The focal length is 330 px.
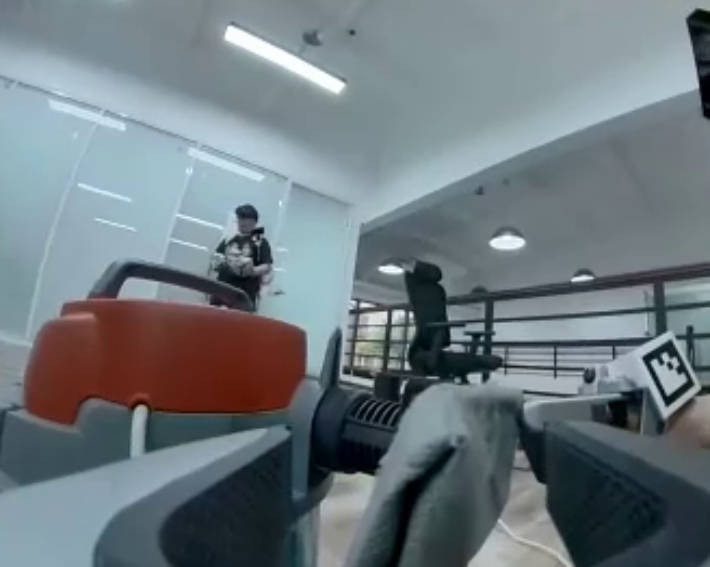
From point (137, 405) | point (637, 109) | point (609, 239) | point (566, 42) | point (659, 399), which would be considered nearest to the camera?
point (137, 405)

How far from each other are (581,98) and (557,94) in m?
0.262

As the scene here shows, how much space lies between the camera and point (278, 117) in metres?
4.036

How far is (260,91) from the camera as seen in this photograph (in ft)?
12.881

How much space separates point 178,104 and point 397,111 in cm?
287.8

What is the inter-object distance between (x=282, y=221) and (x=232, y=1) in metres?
2.633

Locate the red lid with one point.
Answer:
[163,355]

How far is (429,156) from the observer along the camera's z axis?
360.1cm

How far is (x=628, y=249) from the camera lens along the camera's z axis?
5252 millimetres

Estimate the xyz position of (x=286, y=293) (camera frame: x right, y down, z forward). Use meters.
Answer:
(-0.828, 0.120, 4.013)

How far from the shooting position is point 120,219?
3.077 meters

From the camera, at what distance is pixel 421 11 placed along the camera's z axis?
2775 millimetres

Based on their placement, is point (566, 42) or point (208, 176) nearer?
point (566, 42)

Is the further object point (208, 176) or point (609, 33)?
point (208, 176)

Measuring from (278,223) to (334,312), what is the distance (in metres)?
1.331

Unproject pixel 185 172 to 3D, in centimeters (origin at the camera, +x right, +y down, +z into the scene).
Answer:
(-193.1, -120.6, 345.4)

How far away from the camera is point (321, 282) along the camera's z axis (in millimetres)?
4256

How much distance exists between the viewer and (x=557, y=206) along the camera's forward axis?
206.70 inches
